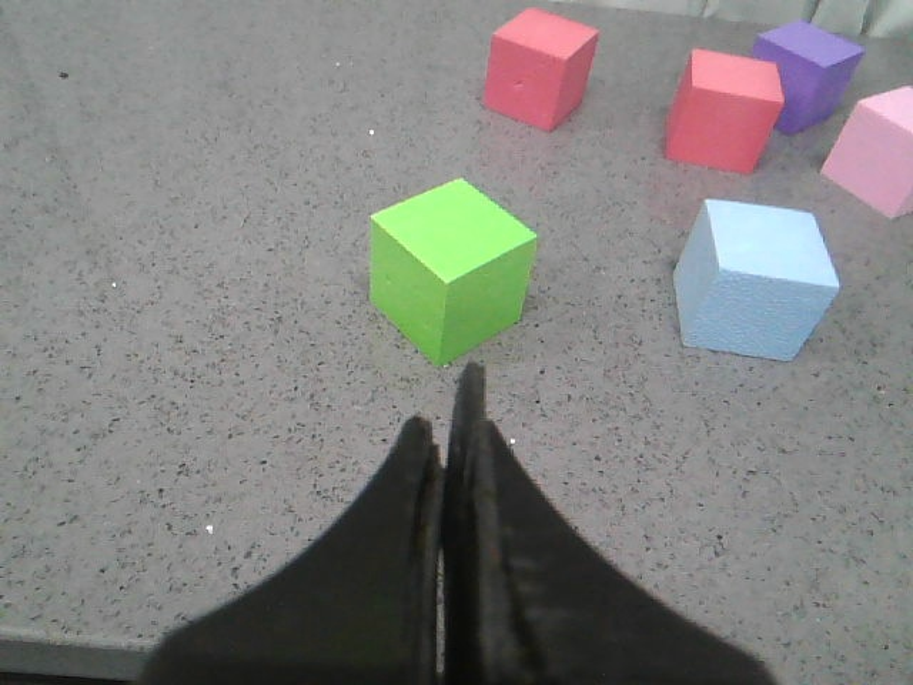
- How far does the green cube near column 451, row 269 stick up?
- 2.4 in
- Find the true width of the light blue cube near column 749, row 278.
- 3.4 in
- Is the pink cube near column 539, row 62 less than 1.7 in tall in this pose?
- No
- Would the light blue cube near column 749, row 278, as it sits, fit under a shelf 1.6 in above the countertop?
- No
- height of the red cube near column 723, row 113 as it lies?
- 2.3 in
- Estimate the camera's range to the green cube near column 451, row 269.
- 12.6 in
